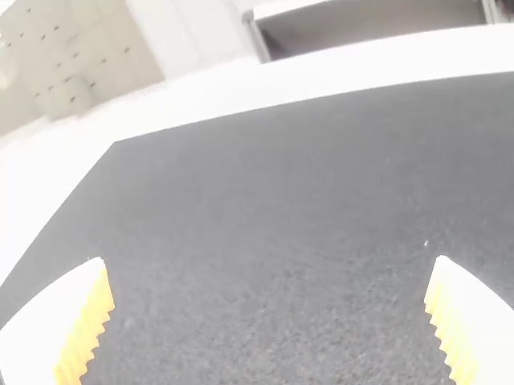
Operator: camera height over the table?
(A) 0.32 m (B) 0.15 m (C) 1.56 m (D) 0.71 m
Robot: A
